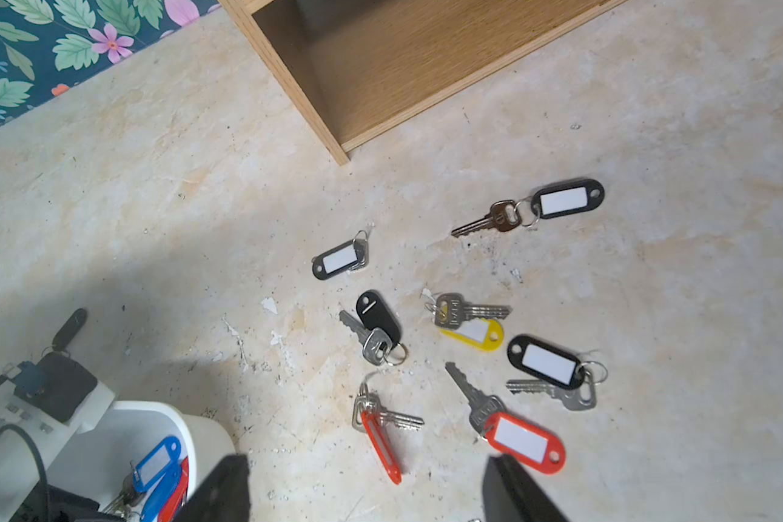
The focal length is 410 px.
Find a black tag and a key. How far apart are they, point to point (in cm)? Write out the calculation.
Black tag: pixel (374, 313), depth ≈ 32.2 cm
Key: pixel (503, 217), depth ≈ 31.3 cm
Difference across the image ≈ 12.1 cm
Depth difference = 32.2 - 31.3 = 0.9 cm
Straight-line distance = √(difference across the image² + depth difference²) = √(12.1² + 0.9²) = 12.1 cm
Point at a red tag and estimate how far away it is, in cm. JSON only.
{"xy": [515, 437], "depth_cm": 26.1}
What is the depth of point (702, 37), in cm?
30.8
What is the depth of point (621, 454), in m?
0.242
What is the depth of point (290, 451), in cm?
31.2
